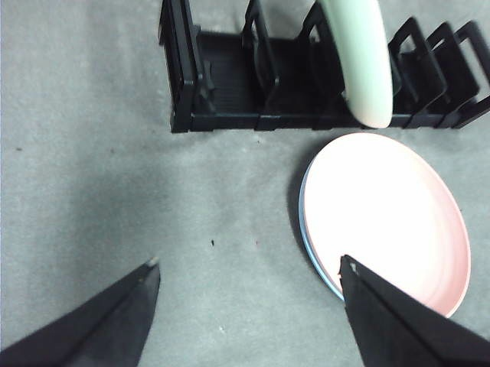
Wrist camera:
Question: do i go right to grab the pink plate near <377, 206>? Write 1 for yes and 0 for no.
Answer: 1

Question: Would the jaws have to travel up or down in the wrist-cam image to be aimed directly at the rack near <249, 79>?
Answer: up

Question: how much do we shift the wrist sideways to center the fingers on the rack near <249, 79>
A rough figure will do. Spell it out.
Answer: three millimetres to the left

